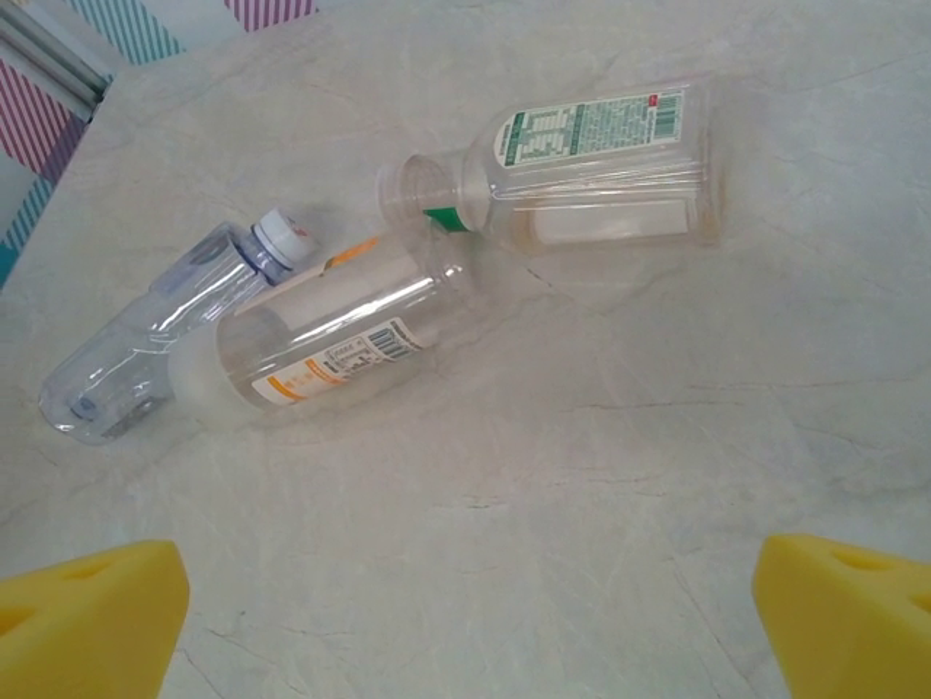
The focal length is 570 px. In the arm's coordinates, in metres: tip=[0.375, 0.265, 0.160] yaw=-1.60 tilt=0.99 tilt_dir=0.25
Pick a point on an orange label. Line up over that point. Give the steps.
Orange label: pixel (329, 369)
Spot straight below the gripper: (621, 609)
Offset right in the image: about -0.114 m
Offset up in the image: about 0.105 m
Image right, in the arm's axes = (cos(yaw), sin(yaw)) = (cos(-1.60), sin(-1.60)) = (-0.029, -1.000)
Image up, in the arm's axes = (-sin(yaw), cos(yaw)) = (1.000, -0.029)
Move = offset right * image right + offset up * image up = -0.114 * (-0.029, -1.000) + 0.105 * (1.000, -0.029) = (0.108, 0.111) m
Goal = tip + move = (0.375, 0.265) + (0.108, 0.111) = (0.483, 0.376) m
Distance to move = sqrt(0.108^2 + 0.111^2) = 0.155 m
Lined up already (within 0.02 m)? 0.155 >= 0.02, so no
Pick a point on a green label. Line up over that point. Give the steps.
Green label: pixel (594, 130)
Spot straight below the gripper: (621, 609)
Offset right in the image: about 0.024 m (measured in the arm's xy plane; from this camera angle, the point appears left of the landing spot)
Offset up in the image: about 0.172 m
Image right, in the arm's axes = (cos(yaw), sin(yaw)) = (cos(-1.60), sin(-1.60)) = (-0.029, -1.000)
Image up, in the arm's axes = (-sin(yaw), cos(yaw)) = (1.000, -0.029)
Move = offset right * image right + offset up * image up = 0.024 * (-0.029, -1.000) + 0.172 * (1.000, -0.029) = (0.171, -0.029) m
Goal = tip + move = (0.375, 0.265) + (0.171, -0.029) = (0.546, 0.236) m
Distance to move = sqrt(0.171^2 + (-0.029)^2) = 0.173 m
Lined up already (within 0.02 m)? 0.173 >= 0.02, so no
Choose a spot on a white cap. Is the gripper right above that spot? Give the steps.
White cap: pixel (282, 238)
Spot straight below the gripper: (621, 609)
Offset right in the image: about -0.153 m
Offset up in the image: about 0.192 m
Image right, in the arm's axes = (cos(yaw), sin(yaw)) = (cos(-1.60), sin(-1.60)) = (-0.029, -1.000)
Image up, in the arm's axes = (-sin(yaw), cos(yaw)) = (1.000, -0.029)
Move = offset right * image right + offset up * image up = -0.153 * (-0.029, -1.000) + 0.192 * (1.000, -0.029) = (0.196, 0.147) m
Goal = tip + move = (0.375, 0.265) + (0.196, 0.147) = (0.571, 0.412) m
Distance to move = sqrt(0.196^2 + 0.147^2) = 0.245 m
Lined up (within 0.02 m)? 0.245 >= 0.02, so no
